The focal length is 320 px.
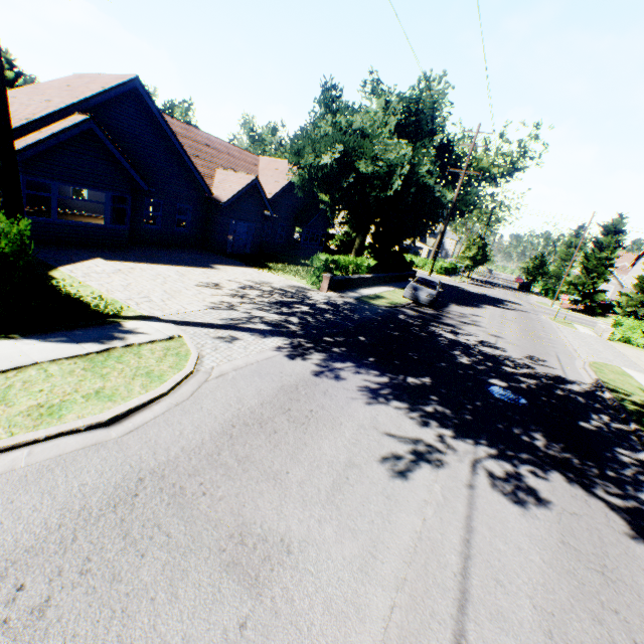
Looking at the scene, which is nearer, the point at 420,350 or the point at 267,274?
the point at 420,350

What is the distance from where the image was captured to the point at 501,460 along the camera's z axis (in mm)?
6242

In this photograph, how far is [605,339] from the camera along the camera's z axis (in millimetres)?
24375

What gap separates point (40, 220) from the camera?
13117 millimetres

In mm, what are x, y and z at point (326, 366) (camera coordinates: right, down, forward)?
(118, 1169, 8406)

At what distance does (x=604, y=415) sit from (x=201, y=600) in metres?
11.9

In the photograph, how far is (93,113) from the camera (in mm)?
14305

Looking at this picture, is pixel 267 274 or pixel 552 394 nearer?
pixel 552 394

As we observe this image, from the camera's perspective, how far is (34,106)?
1385 cm

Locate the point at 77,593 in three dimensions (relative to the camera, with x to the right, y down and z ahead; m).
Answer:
(-2.13, 2.37, 2.81)

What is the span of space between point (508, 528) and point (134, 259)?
16135 millimetres

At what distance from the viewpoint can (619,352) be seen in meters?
20.8

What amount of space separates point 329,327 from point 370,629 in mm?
8913

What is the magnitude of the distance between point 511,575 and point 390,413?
3301 millimetres

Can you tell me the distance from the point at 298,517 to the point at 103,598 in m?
2.02

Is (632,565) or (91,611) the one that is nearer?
(91,611)

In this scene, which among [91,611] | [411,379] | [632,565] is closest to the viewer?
[91,611]

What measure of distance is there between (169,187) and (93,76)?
19.1ft

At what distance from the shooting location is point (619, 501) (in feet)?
19.3

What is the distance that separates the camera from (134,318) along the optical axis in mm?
8336

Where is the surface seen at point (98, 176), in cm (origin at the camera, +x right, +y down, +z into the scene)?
(-994, -646, 1430)

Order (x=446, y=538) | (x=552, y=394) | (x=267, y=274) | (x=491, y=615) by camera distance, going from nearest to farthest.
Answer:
1. (x=491, y=615)
2. (x=446, y=538)
3. (x=552, y=394)
4. (x=267, y=274)

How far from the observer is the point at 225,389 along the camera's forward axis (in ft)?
20.7
